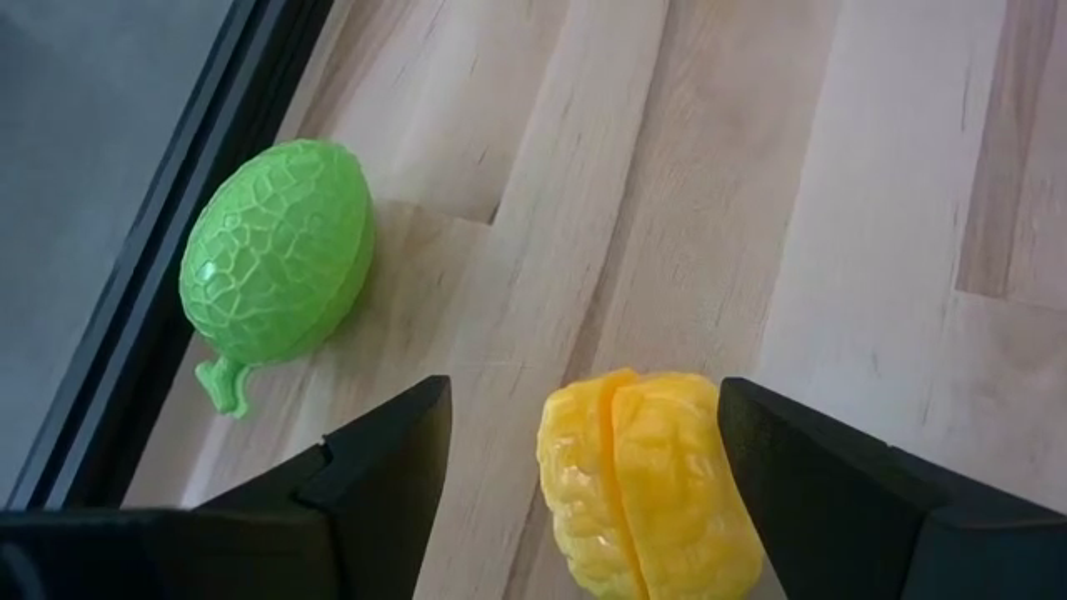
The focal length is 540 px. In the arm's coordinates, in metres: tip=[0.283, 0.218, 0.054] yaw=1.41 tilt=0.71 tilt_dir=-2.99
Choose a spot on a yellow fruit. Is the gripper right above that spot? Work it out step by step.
Yellow fruit: at (657, 540)
Going straight down, the gripper lands at: (595, 405)
Offset right in the picture ~ 0.012 m
Offset up in the picture ~ -0.028 m
Picture right, in the arm's axes = (cos(yaw), sin(yaw)) = (cos(1.41), sin(1.41)) = (0.160, 0.987)
Picture up, in the arm's axes = (-sin(yaw), cos(yaw)) = (-0.987, 0.160)
Move = offset right * picture right + offset up * picture up = 0.012 * (0.160, 0.987) + (-0.028) * (-0.987, 0.160) = (0.030, 0.007) m
Goal = tip + move = (0.283, 0.218) + (0.030, 0.007) = (0.313, 0.225) m
Distance to move = sqrt(0.030**2 + 0.007**2) = 0.031 m
Lined up (within 0.02 m)? 0.031 >= 0.02, so no
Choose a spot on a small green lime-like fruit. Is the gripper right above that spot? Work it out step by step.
Small green lime-like fruit: at (275, 260)
Going straight down, the gripper lands at: (595, 405)
Offset right in the picture ~ -0.081 m
Offset up in the picture ~ 0.039 m
Picture right, in the arm's axes = (cos(yaw), sin(yaw)) = (cos(1.41), sin(1.41)) = (0.160, 0.987)
Picture up, in the arm's axes = (-sin(yaw), cos(yaw)) = (-0.987, 0.160)
Move = offset right * picture right + offset up * picture up = -0.081 * (0.160, 0.987) + 0.039 * (-0.987, 0.160) = (-0.051, -0.074) m
Goal = tip + move = (0.283, 0.218) + (-0.051, -0.074) = (0.232, 0.144) m
Distance to move = sqrt((-0.051)**2 + (-0.074)**2) = 0.090 m
Lined up (within 0.02 m)? 0.090 >= 0.02, so no
